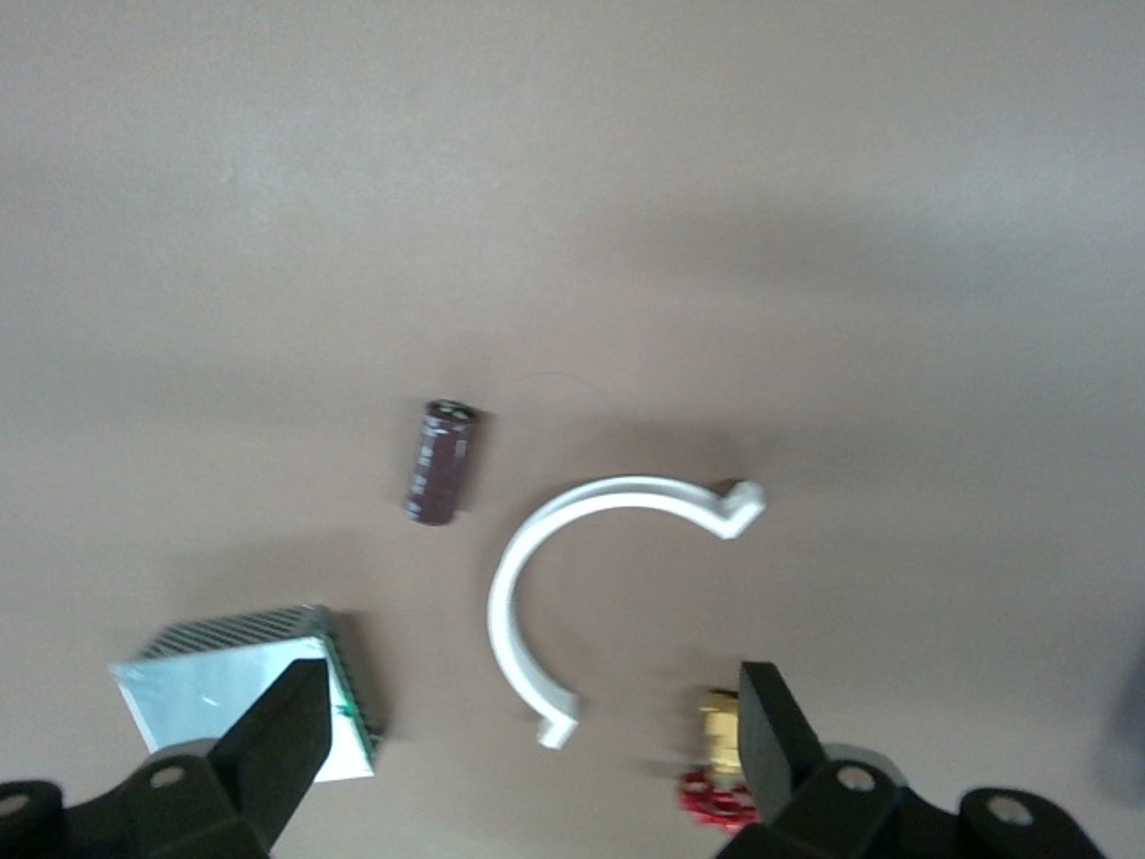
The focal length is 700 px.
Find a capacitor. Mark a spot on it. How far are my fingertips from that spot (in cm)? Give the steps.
Where the fingertips would meet: at (534, 699), depth: about 16.4 cm
Capacitor: at (442, 460), depth: about 36.3 cm
Forward = object depth - fingertip depth = 36.3 - 16.4 = 19.9 cm
Right of the fingertips: about -6.0 cm
Down from the fingertips: about -5.0 cm
Straight-line distance = sqrt(forward^2 + right^2 + down^2) = sqrt(19.9^2 + (-6.0)^2 + (-5.0)^2) = 21.4 cm
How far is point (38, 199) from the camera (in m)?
0.35
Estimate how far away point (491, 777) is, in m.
0.46
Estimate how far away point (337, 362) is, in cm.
37.3
